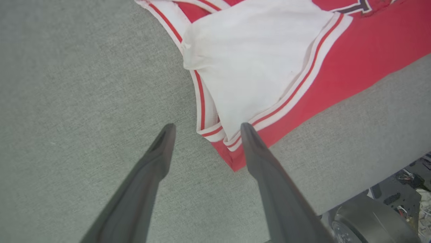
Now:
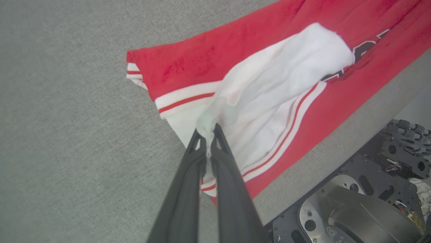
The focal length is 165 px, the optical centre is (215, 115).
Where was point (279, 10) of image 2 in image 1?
[373, 26]
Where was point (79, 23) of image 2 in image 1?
[147, 8]
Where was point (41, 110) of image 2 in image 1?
[107, 105]
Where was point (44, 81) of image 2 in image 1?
[109, 73]
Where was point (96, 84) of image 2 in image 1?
[166, 86]
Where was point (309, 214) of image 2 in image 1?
hidden
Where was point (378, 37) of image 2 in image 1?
out of view
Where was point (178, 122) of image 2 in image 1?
hidden
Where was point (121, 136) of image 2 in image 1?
[188, 142]
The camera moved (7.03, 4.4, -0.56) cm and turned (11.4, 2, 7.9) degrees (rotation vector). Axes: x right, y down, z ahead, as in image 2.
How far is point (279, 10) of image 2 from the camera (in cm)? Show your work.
In image 1: (373, 26)
Lens distortion: too large to triangulate
Estimated depth ≈ 19.0 cm
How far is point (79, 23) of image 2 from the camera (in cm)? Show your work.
In image 1: (147, 8)
Lens distortion: too large to triangulate
Estimated depth ≈ 18.2 cm
